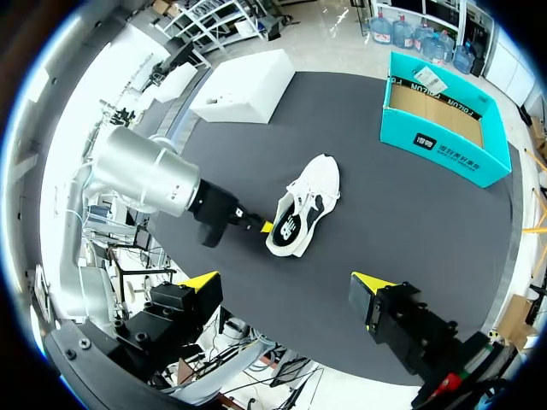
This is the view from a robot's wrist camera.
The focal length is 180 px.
Query: Where along the depth axis is the shoe near (x=312, y=196), counting from the camera?
Result: 421 millimeters
Query: Looking at the picture, what's the actual width of the shoe near (x=312, y=196)?
Result: 108 millimeters
Query: Work out how long the shoe near (x=312, y=196) is.
Result: 281 millimeters
